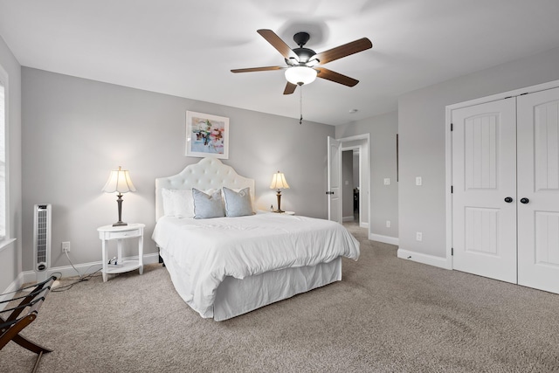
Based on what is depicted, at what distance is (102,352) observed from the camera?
1734 mm

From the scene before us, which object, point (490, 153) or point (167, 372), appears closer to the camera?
point (167, 372)

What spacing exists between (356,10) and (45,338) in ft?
11.0

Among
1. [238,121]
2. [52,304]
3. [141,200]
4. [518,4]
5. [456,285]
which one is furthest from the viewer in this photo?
[238,121]

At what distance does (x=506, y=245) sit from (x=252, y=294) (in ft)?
9.60

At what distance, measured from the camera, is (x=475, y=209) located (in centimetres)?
325

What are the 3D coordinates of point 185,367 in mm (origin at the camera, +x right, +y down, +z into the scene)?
(-568, 1094, 1589)

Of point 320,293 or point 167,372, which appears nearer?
point 167,372

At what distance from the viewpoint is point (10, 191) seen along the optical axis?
8.59 feet

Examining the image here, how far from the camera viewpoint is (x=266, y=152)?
16.2ft

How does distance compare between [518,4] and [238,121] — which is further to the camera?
[238,121]

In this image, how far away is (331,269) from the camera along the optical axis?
289 centimetres

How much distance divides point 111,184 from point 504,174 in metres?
4.61

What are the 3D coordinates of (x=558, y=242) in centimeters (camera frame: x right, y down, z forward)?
(282, 56, 265)

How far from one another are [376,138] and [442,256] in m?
2.51

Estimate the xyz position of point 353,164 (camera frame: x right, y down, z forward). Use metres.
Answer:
(2.41, -0.71, 8.56)

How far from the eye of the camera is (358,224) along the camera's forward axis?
7160 mm

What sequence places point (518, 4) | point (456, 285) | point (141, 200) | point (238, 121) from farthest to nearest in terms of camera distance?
point (238, 121)
point (141, 200)
point (456, 285)
point (518, 4)

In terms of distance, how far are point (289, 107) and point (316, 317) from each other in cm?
345

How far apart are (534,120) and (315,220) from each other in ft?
8.40

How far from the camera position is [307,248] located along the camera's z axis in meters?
2.51

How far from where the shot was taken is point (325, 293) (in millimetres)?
2652

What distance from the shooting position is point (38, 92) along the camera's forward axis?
3068 millimetres
